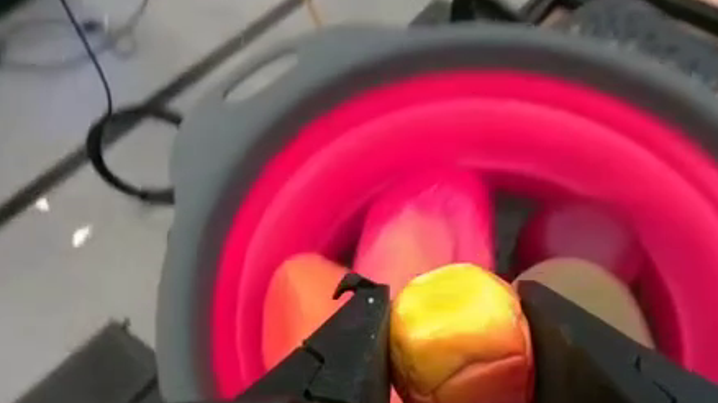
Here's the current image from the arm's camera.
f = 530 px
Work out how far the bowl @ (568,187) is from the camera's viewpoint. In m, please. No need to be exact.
0.2 metres.
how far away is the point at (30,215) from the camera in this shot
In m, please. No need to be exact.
1.5 metres.
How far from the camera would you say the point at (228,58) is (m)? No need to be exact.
1.8 metres.
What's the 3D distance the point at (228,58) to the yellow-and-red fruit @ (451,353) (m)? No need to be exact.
1.8 metres.
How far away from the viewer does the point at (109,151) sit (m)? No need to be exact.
1.6 metres.
